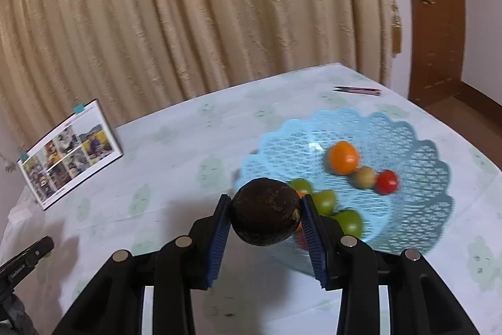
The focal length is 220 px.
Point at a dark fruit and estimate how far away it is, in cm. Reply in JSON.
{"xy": [265, 207], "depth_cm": 10.3}
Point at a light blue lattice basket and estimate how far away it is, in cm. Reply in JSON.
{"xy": [410, 218], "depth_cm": 16.6}
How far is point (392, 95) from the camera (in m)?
0.376
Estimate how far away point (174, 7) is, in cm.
64.3
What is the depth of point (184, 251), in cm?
7.0
